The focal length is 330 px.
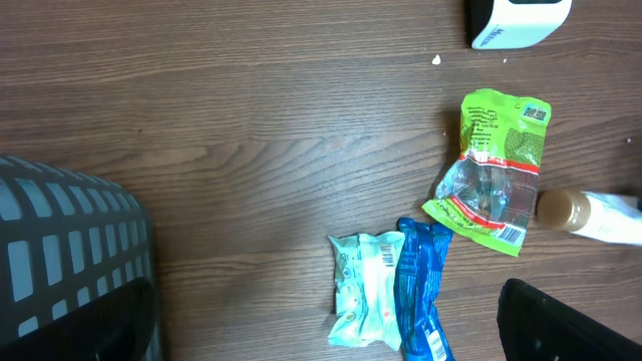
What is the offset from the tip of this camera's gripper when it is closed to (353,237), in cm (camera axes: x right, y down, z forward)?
(3.6, 2.9, 27.3)

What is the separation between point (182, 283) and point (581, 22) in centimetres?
58.4

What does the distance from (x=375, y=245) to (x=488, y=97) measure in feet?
0.672

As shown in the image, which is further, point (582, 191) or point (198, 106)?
point (582, 191)

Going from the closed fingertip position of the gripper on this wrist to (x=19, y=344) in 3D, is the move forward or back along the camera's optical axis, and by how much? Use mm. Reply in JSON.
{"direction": "back", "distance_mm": 36}

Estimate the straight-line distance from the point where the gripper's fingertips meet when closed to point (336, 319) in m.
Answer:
0.283

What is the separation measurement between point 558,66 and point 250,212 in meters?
0.424

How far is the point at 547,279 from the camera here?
0.404 meters

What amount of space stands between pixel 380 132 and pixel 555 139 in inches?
8.93

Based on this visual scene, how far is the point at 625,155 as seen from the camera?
1.370 feet

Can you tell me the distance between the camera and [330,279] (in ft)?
1.234

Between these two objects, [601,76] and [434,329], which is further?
[601,76]

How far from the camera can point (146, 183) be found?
35.7 centimetres

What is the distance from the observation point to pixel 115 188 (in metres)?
0.304

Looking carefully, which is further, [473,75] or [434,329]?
[473,75]

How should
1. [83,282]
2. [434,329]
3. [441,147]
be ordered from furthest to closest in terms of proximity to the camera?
1. [441,147]
2. [434,329]
3. [83,282]

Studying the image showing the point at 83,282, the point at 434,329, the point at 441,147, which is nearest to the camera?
the point at 83,282

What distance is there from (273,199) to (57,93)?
0.851 ft

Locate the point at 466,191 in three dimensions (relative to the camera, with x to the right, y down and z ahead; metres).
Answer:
(0.162, 0.011, 0.364)

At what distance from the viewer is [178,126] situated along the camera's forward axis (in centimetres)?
36.2

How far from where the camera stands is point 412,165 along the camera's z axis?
1.274 feet

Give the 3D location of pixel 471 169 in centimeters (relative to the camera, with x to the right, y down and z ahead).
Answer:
(16.7, -1.3, 36.2)

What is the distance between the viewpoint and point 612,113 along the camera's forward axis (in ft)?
1.367

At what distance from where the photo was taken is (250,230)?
368 mm

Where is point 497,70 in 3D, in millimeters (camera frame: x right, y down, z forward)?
(217, -138, 401)

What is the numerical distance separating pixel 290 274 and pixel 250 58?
0.821ft

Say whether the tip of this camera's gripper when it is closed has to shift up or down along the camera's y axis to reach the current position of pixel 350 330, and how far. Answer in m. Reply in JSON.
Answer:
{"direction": "down", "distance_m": 0.124}
